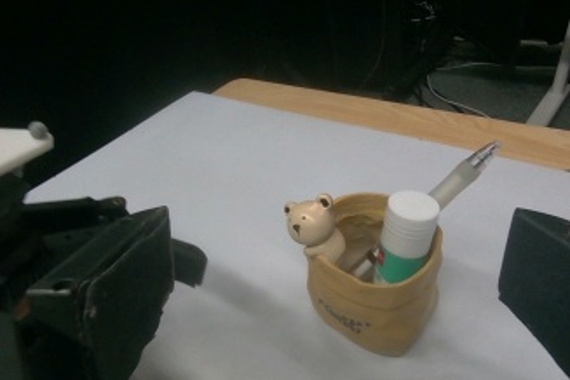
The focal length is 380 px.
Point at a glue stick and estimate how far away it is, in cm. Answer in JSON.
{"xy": [412, 210], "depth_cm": 18.5}
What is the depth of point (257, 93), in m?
0.619
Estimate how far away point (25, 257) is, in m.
0.174
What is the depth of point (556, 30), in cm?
167.9
